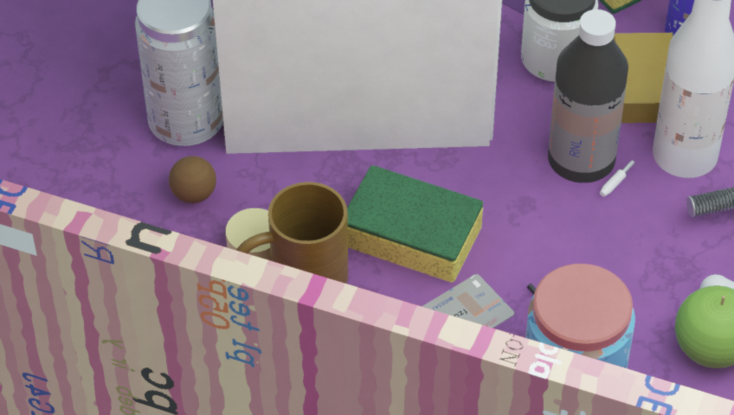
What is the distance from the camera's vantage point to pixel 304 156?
1902 mm

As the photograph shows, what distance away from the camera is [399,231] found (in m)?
1.800

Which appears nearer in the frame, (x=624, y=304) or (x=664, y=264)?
(x=624, y=304)

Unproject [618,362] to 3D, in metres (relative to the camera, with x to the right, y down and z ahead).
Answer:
(0.204, 0.126, 1.684)

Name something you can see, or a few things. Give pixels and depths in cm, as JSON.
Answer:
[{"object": "plug", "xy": [615, 180], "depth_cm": 187.1}, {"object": "sponge", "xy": [413, 223], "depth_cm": 180.5}]

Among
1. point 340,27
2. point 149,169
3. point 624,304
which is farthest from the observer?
point 149,169

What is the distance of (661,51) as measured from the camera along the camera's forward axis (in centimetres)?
194.1

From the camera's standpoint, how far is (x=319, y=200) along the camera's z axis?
5.842 ft

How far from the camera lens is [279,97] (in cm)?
184.6

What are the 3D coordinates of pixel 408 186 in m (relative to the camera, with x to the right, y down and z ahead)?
(0.037, -0.019, 1.831)

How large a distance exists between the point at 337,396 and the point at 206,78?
0.754 m

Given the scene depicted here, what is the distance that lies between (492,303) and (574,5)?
29.3 cm

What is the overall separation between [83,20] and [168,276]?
0.945 metres

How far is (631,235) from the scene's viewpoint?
1843 mm

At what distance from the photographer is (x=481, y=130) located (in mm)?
1891

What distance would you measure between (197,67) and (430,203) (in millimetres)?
238

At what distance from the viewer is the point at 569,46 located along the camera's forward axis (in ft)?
5.879
